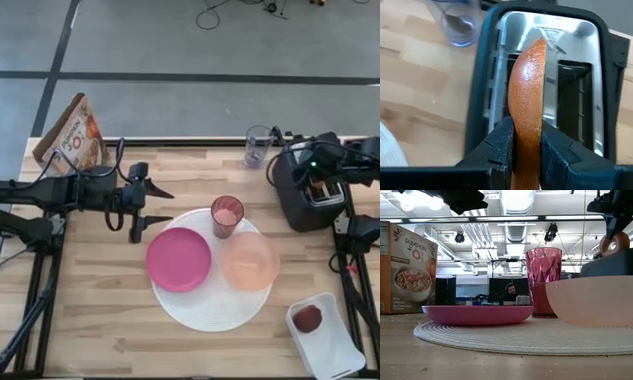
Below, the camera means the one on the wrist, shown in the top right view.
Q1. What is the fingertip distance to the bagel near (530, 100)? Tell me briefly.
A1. Distance from the fingertips to the bagel near (530, 100): 23 millimetres.

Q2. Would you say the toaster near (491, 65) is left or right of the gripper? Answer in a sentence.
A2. Compared with the jaws, the toaster near (491, 65) is off to the left.

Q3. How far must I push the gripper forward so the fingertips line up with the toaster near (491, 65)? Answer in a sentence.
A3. The forward distance from the fingertips along the approach axis to the toaster near (491, 65) is 74 millimetres.

